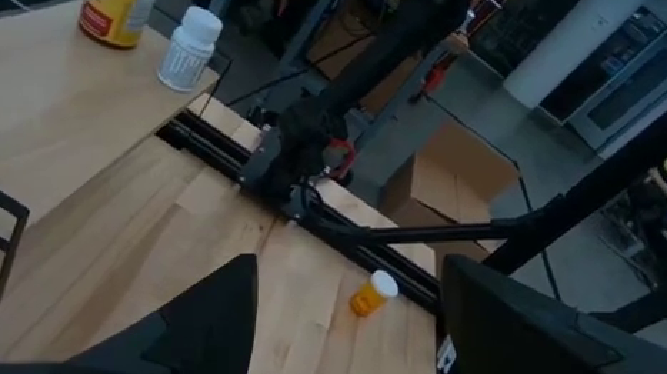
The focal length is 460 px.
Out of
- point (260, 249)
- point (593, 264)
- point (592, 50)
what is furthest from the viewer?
point (592, 50)

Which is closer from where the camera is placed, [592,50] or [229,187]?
[229,187]

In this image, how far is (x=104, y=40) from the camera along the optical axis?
1.762 feet

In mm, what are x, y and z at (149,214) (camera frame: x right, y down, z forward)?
(-246, 37, 604)

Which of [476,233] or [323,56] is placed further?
[323,56]

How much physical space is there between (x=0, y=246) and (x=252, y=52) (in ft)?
10.376

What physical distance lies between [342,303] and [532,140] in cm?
532.8

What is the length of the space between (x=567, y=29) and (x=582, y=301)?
3.358m

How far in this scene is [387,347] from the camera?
702 mm

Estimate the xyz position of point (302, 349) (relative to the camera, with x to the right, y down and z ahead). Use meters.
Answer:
(-0.042, 0.213, 0.602)

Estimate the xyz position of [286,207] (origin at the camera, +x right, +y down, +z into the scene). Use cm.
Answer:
(-7.8, 3.4, 75.0)

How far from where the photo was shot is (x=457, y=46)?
2.309m

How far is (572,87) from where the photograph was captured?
19.320 feet

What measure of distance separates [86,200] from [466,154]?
2.579 meters

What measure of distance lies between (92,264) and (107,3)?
295 mm

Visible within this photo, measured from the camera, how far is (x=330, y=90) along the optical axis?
2.244 feet

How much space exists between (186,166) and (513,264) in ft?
1.771

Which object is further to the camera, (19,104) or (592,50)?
(592,50)

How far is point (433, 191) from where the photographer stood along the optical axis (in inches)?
103.31

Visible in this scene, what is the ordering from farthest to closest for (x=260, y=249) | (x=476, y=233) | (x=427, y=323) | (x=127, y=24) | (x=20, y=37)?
(x=427, y=323)
(x=476, y=233)
(x=260, y=249)
(x=127, y=24)
(x=20, y=37)

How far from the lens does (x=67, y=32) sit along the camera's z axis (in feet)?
1.700

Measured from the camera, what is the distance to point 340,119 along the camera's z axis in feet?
2.344

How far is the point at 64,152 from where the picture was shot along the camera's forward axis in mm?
396
